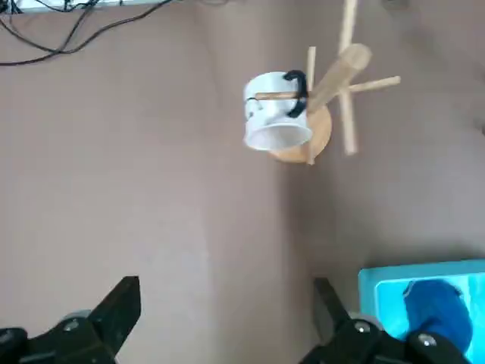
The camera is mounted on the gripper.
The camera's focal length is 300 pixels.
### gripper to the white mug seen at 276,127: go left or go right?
right

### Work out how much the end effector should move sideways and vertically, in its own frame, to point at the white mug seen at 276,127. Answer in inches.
right 1.9, up 3.9

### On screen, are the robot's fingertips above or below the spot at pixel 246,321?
above

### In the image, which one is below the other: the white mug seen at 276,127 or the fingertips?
the fingertips

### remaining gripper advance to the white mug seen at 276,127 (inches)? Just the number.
10.2

